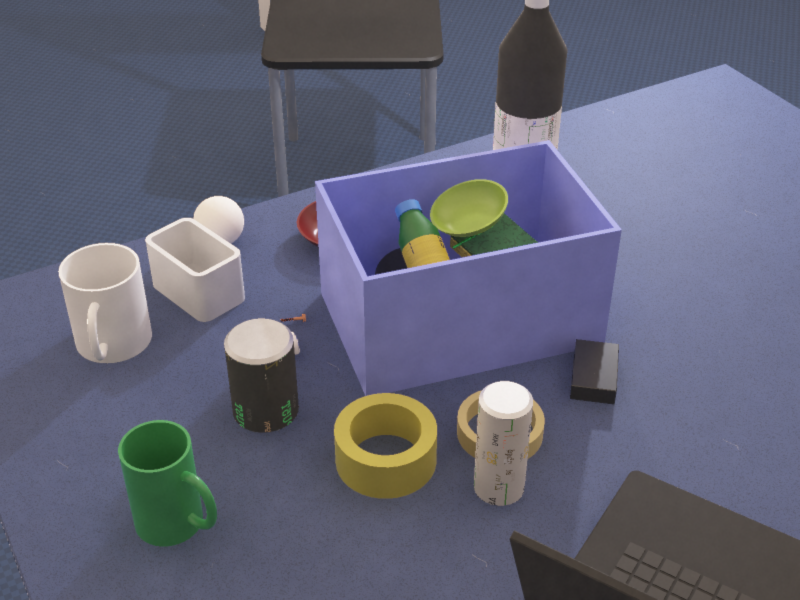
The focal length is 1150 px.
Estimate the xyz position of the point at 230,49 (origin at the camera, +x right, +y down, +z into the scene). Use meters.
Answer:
(-0.556, -0.822, 3.770)

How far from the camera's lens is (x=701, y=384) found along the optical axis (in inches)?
52.48

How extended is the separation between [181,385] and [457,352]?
0.322m

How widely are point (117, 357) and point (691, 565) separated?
68.9 cm

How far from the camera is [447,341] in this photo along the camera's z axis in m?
1.301

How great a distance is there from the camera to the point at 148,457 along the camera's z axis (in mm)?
1157

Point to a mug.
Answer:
(167, 489)

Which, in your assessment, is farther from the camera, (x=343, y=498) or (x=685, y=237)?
(x=685, y=237)

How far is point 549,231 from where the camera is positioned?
146.8 cm

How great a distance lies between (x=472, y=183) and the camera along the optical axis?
4.554ft

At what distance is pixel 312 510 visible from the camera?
1186 mm

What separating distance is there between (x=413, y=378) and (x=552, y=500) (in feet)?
0.732

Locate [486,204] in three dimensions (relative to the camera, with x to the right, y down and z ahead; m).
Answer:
(0.104, -0.115, 1.378)

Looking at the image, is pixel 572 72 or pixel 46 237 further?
pixel 572 72

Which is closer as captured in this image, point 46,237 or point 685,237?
point 685,237

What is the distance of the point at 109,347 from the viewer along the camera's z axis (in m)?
1.346

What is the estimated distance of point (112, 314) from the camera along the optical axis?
1.318 m

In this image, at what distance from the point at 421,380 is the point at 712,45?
282.3cm
